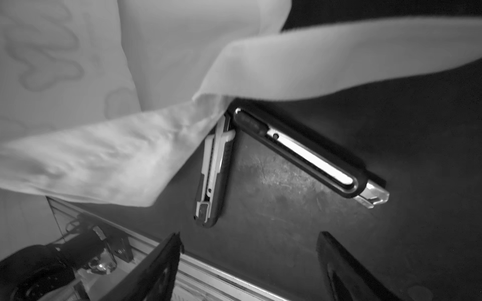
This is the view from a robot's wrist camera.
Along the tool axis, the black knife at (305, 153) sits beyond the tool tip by 3 inches.
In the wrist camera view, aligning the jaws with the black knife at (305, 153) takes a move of 2 inches right and 1 inch up.
